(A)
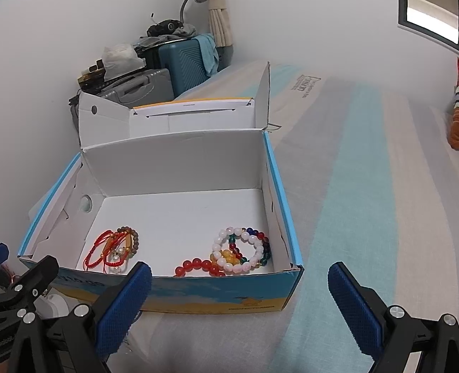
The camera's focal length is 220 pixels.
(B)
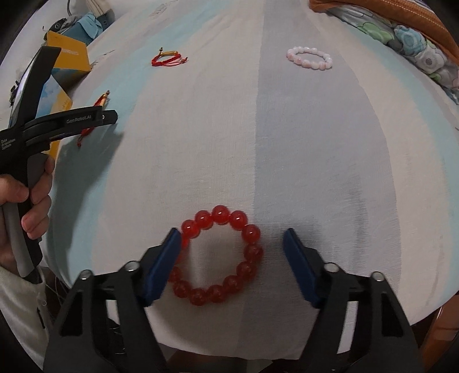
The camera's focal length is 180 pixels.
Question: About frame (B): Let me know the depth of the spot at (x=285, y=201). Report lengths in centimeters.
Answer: 13.0

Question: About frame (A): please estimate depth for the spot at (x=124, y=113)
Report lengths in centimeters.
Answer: 52.3

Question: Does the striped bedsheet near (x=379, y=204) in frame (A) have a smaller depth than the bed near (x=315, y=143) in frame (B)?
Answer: nope

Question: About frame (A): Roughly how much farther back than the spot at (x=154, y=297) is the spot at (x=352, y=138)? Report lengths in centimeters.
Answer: 34.9

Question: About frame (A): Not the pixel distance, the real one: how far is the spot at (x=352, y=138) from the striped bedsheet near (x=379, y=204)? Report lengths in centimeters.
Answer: 27.1

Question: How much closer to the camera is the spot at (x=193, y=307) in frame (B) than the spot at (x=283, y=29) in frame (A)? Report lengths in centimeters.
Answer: 87.3

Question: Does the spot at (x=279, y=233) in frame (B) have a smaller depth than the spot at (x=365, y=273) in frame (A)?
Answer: yep

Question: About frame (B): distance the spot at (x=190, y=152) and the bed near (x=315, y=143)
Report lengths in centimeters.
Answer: 11.3

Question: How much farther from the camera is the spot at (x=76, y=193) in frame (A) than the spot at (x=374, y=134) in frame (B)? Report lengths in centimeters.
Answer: 17.8

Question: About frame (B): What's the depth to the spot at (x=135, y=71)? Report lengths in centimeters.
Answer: 22.6

